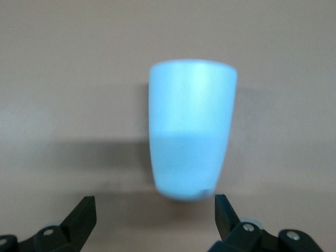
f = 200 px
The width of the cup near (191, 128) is 6 centimeters.
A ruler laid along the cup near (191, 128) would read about 10 centimeters.
